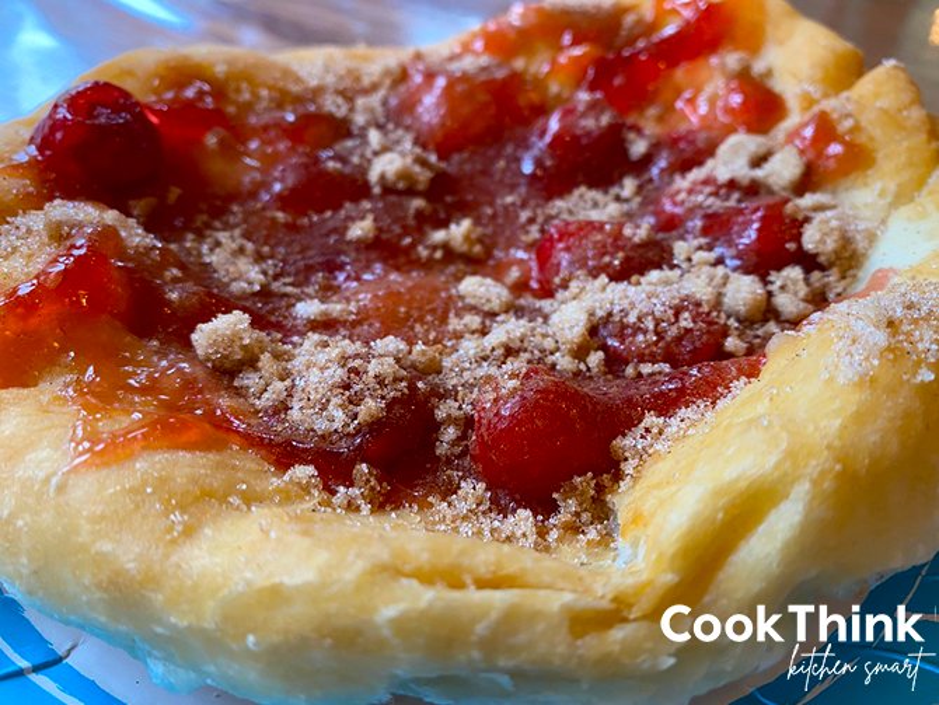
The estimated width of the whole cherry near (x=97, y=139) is 0.019 meters.
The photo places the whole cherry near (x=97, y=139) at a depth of 0.184 meters.
